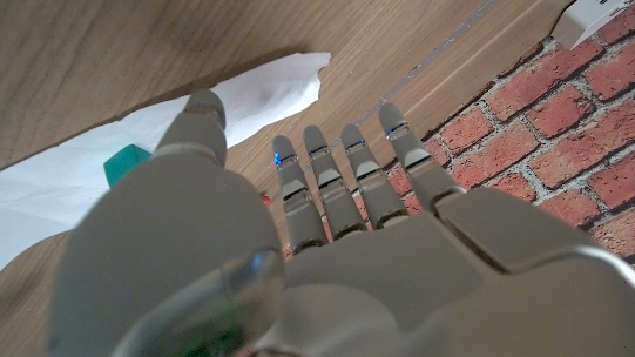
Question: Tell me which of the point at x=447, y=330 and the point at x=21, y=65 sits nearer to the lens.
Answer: point at x=447, y=330

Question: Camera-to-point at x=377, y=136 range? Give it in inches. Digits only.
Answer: 16.9

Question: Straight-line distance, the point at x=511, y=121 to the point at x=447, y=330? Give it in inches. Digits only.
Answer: 22.5

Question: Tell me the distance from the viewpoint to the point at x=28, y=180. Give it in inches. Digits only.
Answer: 6.8

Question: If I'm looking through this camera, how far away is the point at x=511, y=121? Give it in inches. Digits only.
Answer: 19.2

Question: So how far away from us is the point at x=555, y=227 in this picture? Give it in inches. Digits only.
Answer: 2.3

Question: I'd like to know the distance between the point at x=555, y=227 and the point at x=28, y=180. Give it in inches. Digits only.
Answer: 10.4

